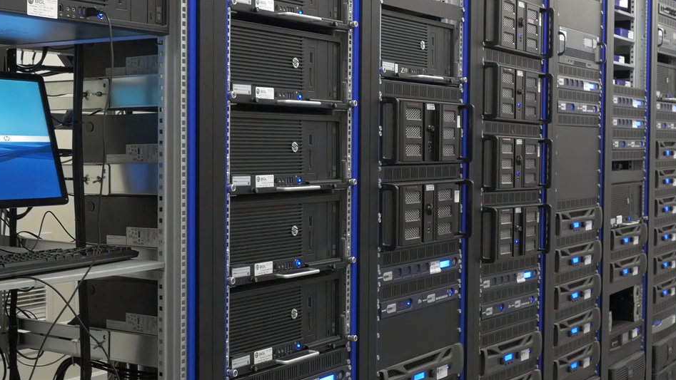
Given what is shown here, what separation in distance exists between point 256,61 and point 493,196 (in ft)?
4.40

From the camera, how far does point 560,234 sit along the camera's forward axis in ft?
11.7

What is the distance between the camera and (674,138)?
15.8ft

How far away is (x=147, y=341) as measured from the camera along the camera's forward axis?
6.53 ft

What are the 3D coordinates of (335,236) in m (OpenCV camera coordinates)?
(-0.01, 0.13, 2.41)

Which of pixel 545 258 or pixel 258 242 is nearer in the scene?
pixel 258 242

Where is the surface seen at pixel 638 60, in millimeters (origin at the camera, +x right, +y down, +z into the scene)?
(1531, -662, 4415)

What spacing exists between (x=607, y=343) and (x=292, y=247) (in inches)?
93.5

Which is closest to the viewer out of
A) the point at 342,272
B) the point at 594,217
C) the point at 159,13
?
the point at 159,13

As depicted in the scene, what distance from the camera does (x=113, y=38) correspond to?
2.00m

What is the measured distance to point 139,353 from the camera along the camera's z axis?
2014mm

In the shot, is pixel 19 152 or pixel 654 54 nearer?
pixel 19 152

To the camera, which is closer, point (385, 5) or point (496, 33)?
point (385, 5)

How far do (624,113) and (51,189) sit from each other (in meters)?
3.02

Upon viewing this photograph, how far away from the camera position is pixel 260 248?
212 centimetres

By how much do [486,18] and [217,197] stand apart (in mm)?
1465

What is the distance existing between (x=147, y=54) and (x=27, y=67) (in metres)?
0.73

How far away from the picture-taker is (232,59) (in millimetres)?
2016

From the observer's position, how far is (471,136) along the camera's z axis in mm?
2962

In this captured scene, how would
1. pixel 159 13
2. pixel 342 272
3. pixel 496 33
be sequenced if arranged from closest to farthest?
1. pixel 159 13
2. pixel 342 272
3. pixel 496 33

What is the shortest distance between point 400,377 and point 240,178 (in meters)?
0.96

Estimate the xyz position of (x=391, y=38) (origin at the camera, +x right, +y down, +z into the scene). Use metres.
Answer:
(0.16, -0.46, 2.61)

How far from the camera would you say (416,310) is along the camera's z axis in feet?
9.04
